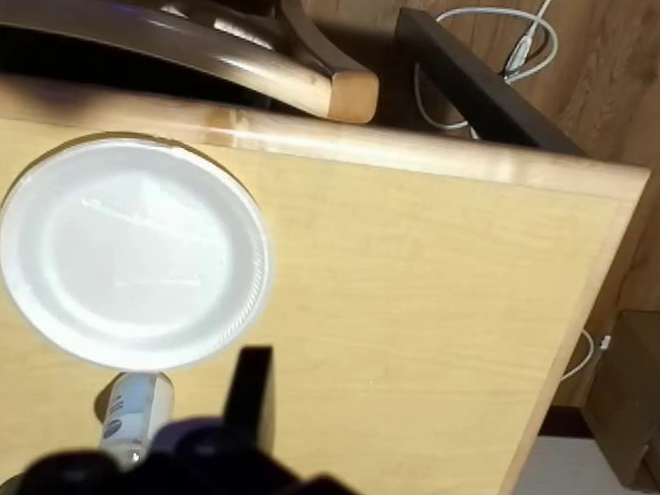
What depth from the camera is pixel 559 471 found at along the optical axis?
170.0 cm

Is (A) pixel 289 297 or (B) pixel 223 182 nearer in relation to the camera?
(B) pixel 223 182

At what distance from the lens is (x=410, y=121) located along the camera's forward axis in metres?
1.432

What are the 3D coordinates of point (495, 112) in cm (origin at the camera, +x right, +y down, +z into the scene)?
(18.8, -15.2, 83.1)

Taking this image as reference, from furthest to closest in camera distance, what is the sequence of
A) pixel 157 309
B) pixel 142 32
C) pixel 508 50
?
pixel 508 50
pixel 157 309
pixel 142 32

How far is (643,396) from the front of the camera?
164.3cm

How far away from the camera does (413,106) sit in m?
1.417

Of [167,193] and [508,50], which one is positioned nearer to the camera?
[167,193]

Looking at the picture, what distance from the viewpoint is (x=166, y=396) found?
2.220ft

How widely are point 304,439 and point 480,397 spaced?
18.8 cm

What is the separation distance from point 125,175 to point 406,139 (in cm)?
22.9

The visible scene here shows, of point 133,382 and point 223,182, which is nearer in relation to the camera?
point 223,182

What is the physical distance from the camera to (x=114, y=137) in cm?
56.4

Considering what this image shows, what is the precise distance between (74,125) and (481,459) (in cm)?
53.9

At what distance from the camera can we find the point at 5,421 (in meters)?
0.679

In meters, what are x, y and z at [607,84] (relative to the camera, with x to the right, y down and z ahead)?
(0.549, -0.323, 1.455)

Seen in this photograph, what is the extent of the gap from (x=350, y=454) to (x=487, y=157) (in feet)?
1.136

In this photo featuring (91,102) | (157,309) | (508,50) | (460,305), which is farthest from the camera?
(508,50)

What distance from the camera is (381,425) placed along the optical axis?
0.745m

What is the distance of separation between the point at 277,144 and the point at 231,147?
0.121 ft

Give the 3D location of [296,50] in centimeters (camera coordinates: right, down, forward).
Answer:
(-2.6, -15.4, 57.8)

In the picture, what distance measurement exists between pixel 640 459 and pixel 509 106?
3.777 feet

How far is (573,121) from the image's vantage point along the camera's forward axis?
1.486 metres
